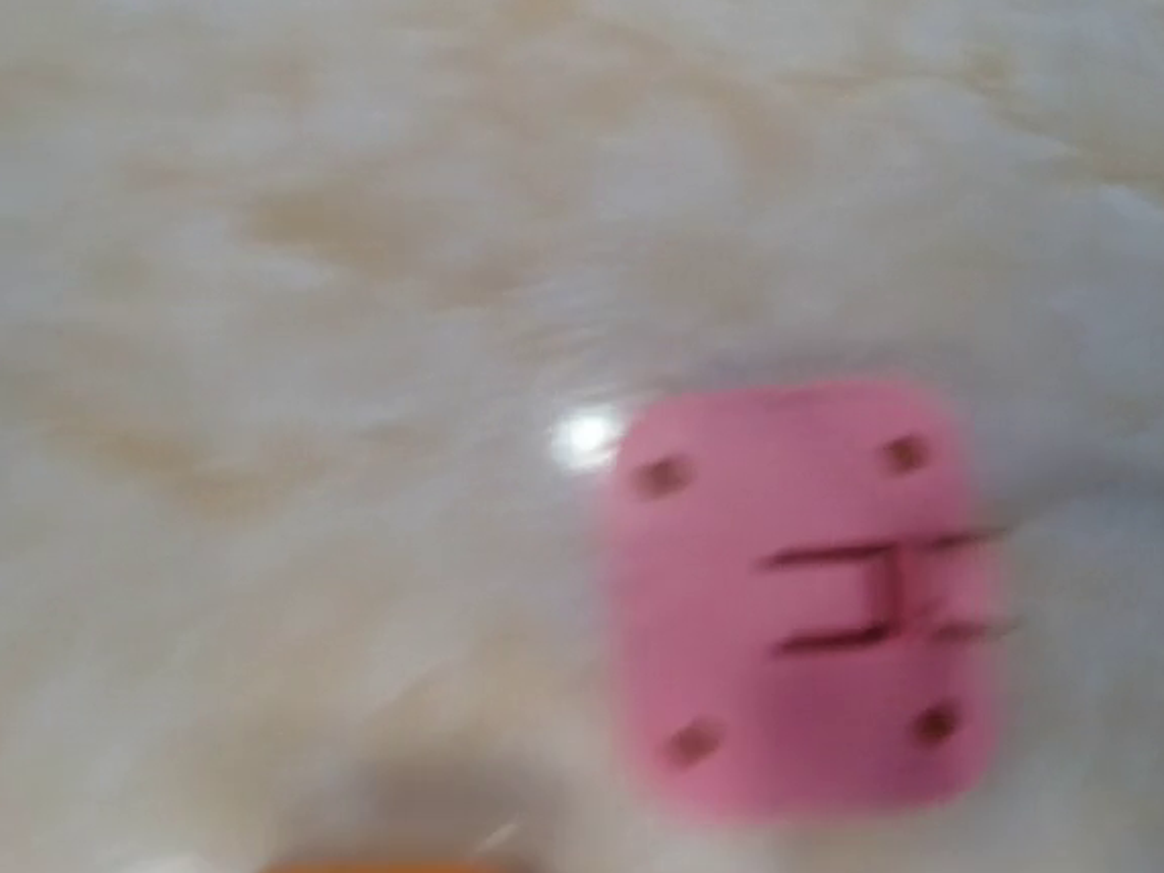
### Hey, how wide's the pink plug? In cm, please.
roughly 6.2 cm

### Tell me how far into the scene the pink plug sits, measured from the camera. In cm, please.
It's about 14.9 cm away.

